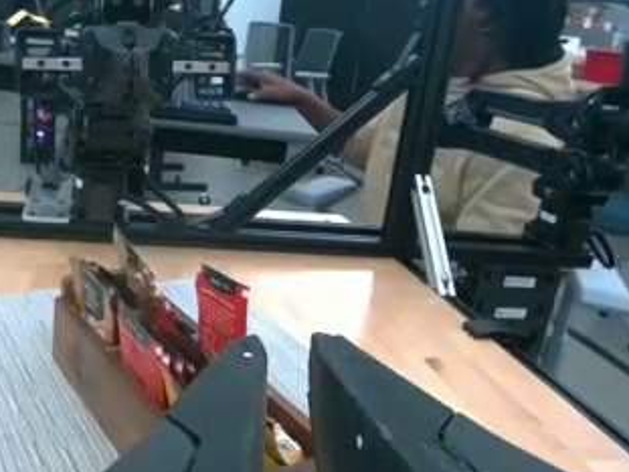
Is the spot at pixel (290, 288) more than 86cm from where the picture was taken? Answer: no
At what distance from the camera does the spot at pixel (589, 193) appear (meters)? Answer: around 0.83m
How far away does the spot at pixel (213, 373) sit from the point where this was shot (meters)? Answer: around 0.09m
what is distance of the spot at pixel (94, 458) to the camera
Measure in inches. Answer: around 14in
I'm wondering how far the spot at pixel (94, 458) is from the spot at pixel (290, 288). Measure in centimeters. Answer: around 32cm
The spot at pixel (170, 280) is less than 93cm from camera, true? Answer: yes
